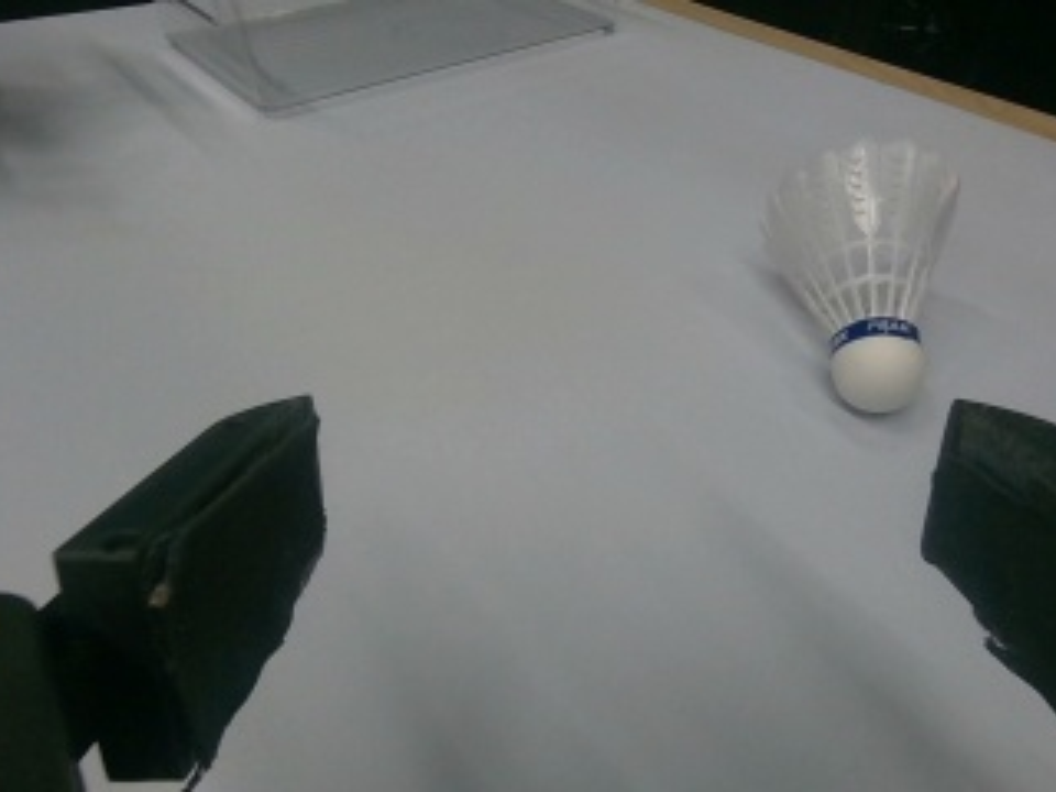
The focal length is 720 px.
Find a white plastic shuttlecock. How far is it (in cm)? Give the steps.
Pixel: (859, 212)
Opposite edges: (831, 368), (873, 144)
Size in the image = sqrt((873 - 831)**2 + (368 - 144)**2) = 228 px
Actual size ~ 7.2 cm
Depth = focal length * actual size / size in the image = 720 * 7.2 / 228 = 22.7 cm
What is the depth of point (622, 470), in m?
0.199
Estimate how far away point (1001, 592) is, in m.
0.078
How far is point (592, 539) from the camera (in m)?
0.182
